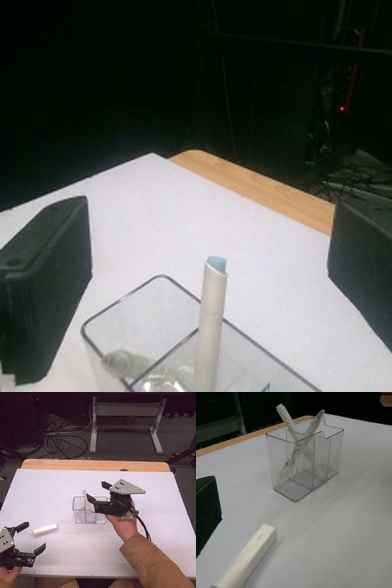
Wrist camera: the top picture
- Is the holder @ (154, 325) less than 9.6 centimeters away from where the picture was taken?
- No.
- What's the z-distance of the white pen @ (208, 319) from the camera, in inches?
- 7.3 inches.
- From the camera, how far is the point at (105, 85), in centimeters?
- 96.5 centimeters.
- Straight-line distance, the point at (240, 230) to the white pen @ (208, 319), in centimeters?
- 24.7 centimeters.
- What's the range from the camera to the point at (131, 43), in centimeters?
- 100.1 centimeters.
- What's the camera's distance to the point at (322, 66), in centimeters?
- 172.0 centimeters.
